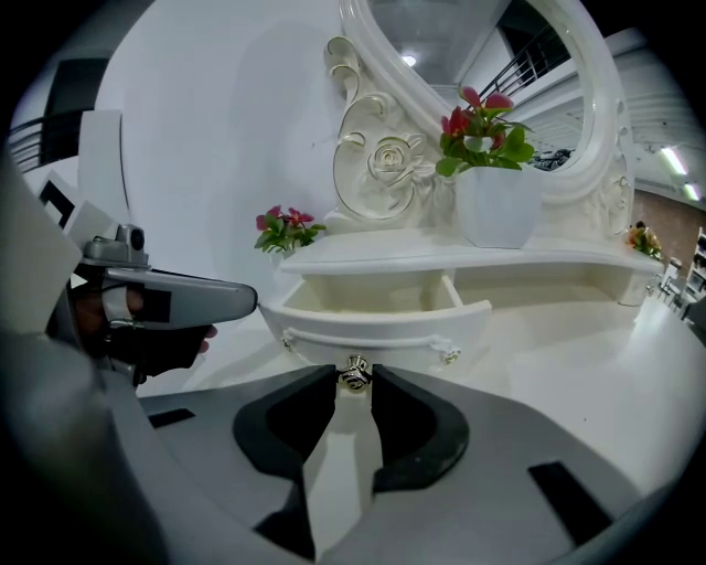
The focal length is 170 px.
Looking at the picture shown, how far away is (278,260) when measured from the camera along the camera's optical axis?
23.7cm

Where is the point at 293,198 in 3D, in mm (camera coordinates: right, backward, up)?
(-109, -275, 153)

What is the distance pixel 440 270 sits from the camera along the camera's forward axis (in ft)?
0.46

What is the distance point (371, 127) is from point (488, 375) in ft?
1.02

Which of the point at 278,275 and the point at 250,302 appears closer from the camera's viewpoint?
the point at 250,302

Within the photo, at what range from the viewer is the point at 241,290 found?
0.342 feet

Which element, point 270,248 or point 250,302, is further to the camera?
point 270,248

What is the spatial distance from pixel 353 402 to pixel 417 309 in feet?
0.35

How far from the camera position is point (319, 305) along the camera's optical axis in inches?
7.37

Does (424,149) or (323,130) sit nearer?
(424,149)

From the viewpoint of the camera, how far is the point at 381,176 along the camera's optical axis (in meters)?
0.19

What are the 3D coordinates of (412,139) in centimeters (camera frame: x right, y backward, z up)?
(7.5, -17.1, 18.5)

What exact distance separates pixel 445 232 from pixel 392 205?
8.2 centimetres

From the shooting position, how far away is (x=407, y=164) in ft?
0.59

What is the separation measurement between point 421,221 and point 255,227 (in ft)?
1.03

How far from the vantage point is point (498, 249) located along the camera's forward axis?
116 mm

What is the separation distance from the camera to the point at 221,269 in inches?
14.32
